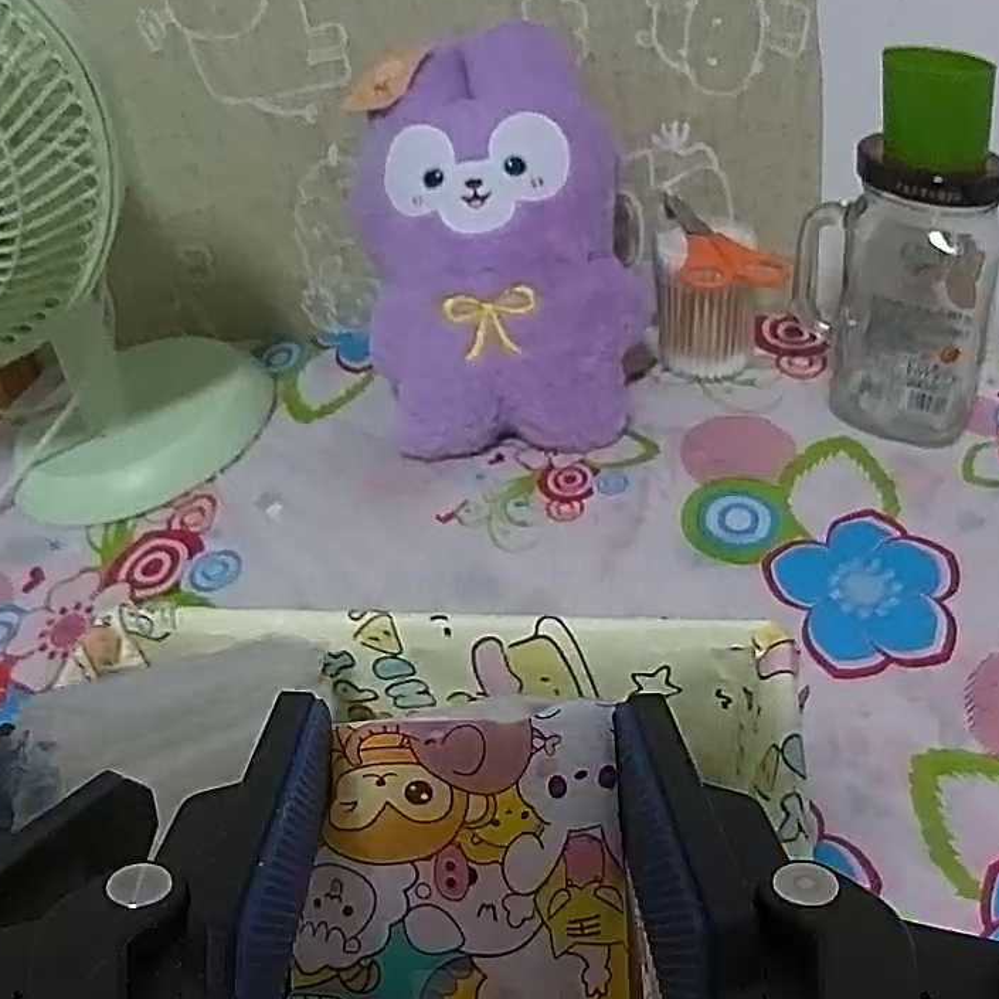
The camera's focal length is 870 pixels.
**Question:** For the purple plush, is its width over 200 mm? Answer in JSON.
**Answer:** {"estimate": false}

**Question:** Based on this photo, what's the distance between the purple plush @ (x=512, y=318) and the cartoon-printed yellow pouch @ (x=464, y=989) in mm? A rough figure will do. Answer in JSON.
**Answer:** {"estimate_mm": 334}

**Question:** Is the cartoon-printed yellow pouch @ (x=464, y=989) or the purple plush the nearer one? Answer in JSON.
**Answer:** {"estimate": "cartoon-printed yellow pouch"}

